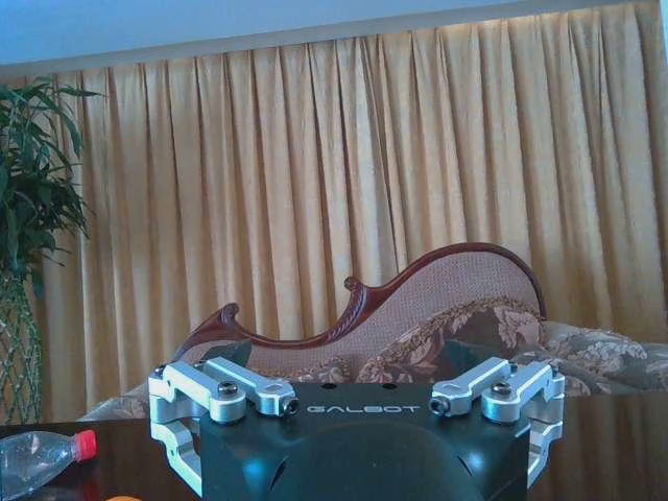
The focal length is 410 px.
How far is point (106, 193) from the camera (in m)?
2.45
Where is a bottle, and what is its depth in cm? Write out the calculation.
Position in the image: (33, 456)
Opposite edges: (38, 431), (50, 480)
Apparent span = sqrt((50 - 38)^2 + (480 - 431)^2) = 50 px
True span: about 5.5 cm
Depth = focal length * true span / apparent span = 410 * 5.5 / 50 = 45.1 cm
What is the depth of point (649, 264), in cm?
222.1
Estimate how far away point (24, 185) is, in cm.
175.7
